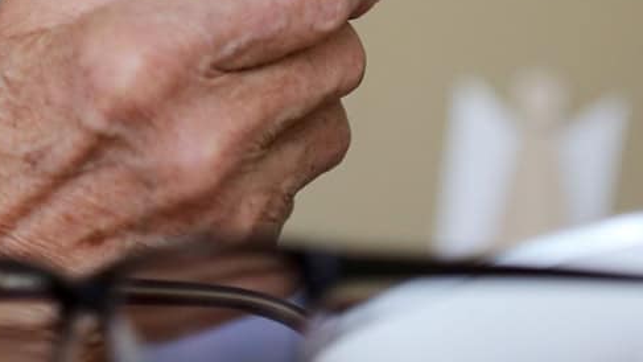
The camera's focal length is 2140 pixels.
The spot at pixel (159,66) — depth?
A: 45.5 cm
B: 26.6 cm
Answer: A: 45.5 cm
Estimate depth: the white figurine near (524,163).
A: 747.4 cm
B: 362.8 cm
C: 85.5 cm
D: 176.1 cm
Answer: C: 85.5 cm
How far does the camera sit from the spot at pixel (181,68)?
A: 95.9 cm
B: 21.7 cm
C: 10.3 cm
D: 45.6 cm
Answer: D: 45.6 cm
